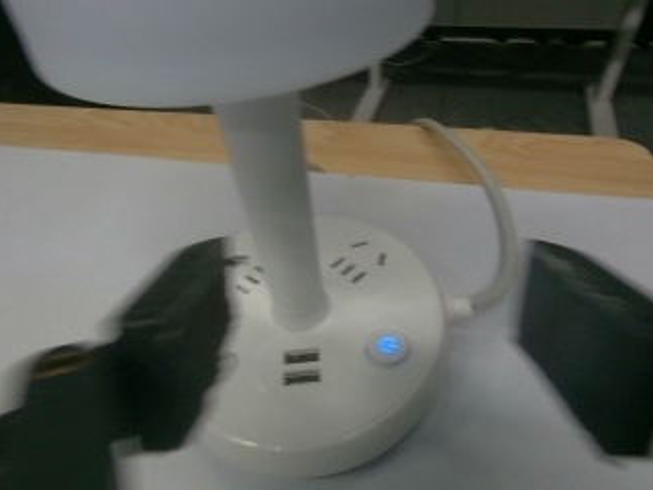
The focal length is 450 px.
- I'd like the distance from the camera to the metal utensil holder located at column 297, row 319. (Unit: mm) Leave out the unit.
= No metal utensil holder visible
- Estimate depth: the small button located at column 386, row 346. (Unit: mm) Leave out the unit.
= 168
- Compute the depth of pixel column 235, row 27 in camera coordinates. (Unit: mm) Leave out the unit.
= 70
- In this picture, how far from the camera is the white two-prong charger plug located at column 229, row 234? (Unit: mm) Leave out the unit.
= No white two-prong charger plug visible
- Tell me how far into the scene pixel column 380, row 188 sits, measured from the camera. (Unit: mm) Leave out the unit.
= 284
